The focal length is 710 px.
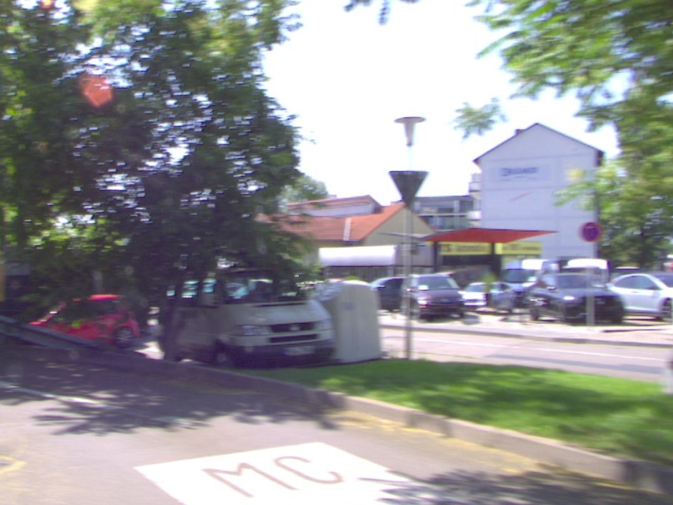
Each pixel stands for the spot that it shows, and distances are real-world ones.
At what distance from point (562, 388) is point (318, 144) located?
24.2 feet

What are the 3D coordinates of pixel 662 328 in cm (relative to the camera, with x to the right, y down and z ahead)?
(962, 223, 2357)

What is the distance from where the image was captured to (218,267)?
1084cm

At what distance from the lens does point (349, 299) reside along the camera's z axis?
13.8m

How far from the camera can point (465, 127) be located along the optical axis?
477 inches

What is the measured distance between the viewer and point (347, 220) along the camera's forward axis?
221 ft

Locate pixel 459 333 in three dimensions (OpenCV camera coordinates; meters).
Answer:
(3.85, 2.52, 23.93)

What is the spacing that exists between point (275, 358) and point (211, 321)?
149 cm

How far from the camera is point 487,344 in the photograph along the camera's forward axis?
19.4m

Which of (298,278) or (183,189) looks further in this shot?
(298,278)

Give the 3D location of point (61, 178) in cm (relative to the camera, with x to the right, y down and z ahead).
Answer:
(-410, -108, 1009)

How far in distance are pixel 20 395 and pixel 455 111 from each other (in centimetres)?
785

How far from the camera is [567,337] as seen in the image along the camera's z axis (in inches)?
861

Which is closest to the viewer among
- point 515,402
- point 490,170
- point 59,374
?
point 515,402

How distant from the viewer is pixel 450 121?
11826mm

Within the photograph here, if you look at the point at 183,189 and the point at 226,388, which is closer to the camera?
the point at 226,388

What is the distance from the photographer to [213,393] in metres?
8.05

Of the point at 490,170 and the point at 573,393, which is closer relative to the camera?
the point at 573,393

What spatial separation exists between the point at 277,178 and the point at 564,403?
263 inches

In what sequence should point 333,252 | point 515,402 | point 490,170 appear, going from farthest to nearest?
point 490,170, point 333,252, point 515,402

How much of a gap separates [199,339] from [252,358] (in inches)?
70.4

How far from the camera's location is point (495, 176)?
241 feet

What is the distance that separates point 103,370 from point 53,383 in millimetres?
1093
